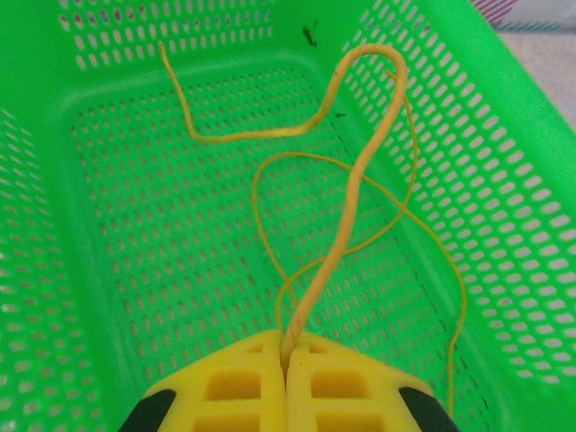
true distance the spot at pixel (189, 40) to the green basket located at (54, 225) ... 0.148 metres
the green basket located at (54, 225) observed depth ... 0.180 metres
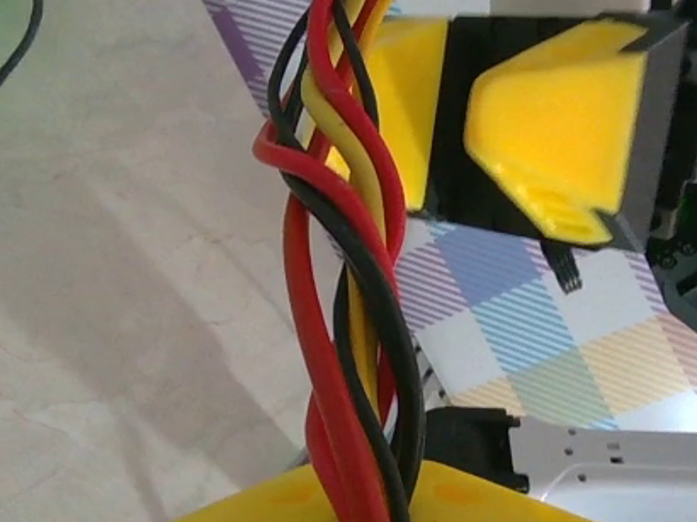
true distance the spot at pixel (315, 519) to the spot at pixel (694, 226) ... 0.245 metres
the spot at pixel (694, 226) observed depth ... 0.267 metres
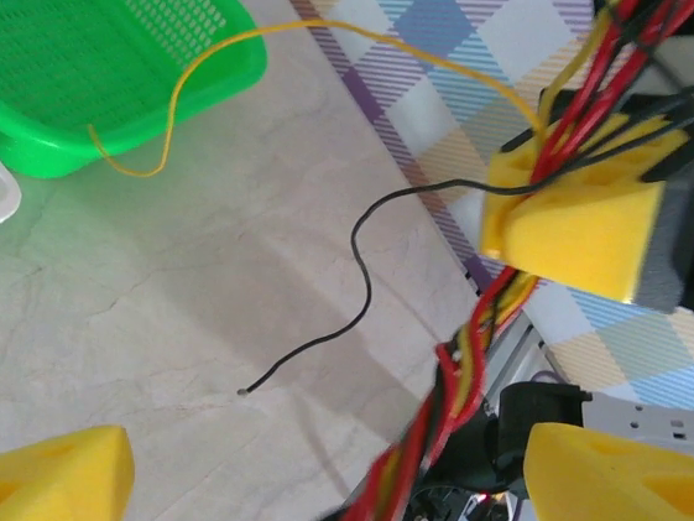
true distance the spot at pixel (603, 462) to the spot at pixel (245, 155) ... 0.476 metres
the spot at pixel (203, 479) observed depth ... 0.339 metres
